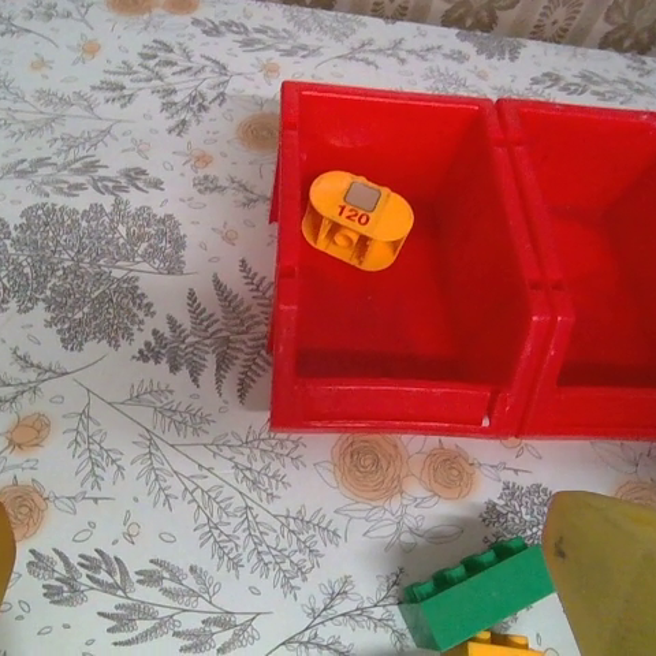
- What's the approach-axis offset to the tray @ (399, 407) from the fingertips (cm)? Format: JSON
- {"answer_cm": 14.1}
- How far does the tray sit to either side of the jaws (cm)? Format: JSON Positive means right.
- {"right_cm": 6.0}
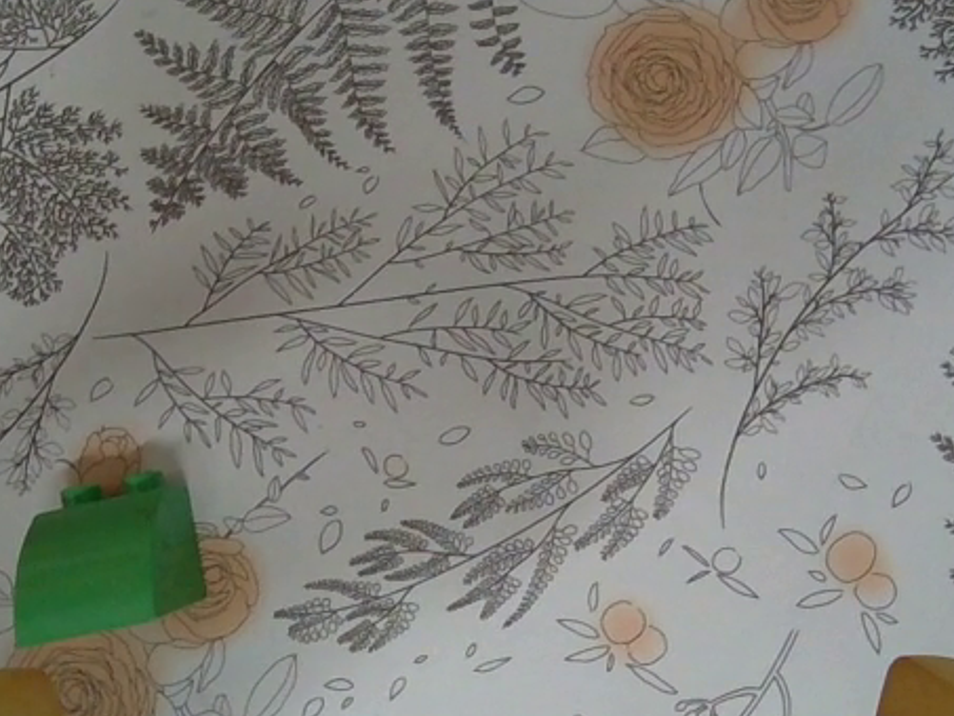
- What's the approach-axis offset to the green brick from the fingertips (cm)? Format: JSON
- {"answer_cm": 8.0}
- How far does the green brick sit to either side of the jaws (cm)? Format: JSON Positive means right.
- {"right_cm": -7.8}
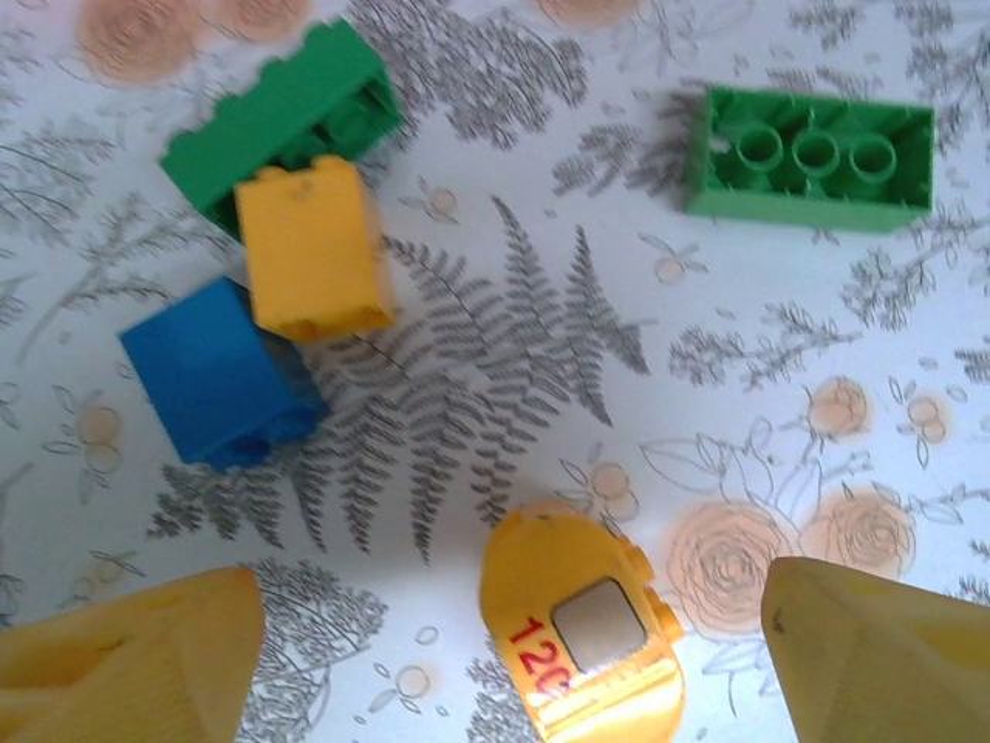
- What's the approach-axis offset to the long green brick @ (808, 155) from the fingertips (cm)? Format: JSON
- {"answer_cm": 11.5}
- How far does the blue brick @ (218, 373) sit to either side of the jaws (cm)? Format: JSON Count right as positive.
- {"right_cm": -7.3}
